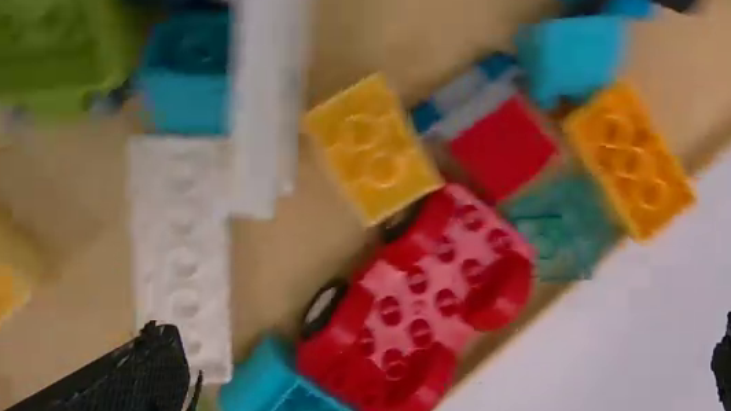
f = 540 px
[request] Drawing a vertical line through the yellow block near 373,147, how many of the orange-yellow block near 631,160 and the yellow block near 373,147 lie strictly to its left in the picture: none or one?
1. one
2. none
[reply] 2
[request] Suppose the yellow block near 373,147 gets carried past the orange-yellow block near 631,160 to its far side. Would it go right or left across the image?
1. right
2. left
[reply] 1
